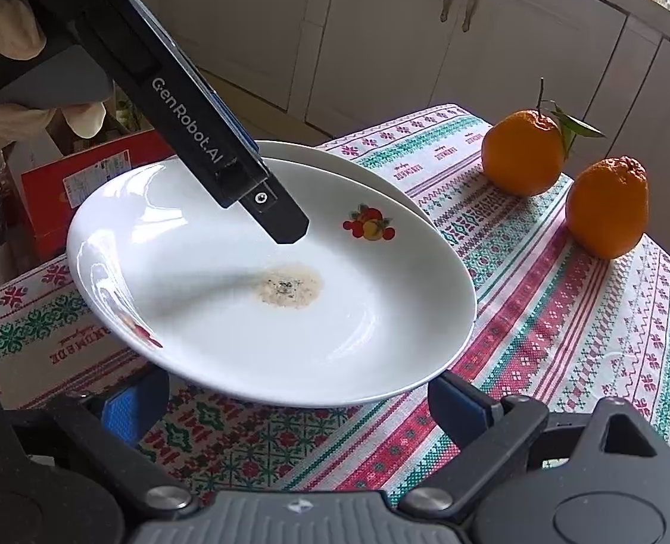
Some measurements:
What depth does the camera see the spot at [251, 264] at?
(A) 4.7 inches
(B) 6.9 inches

B

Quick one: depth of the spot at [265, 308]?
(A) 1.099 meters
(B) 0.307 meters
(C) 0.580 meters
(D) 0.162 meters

D

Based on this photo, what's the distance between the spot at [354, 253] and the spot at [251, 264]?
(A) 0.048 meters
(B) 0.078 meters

A

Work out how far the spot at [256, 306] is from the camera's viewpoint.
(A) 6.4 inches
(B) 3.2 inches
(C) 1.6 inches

A

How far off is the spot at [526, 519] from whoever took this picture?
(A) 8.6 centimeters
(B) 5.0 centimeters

B

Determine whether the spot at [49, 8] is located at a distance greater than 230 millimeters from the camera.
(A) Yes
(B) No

B

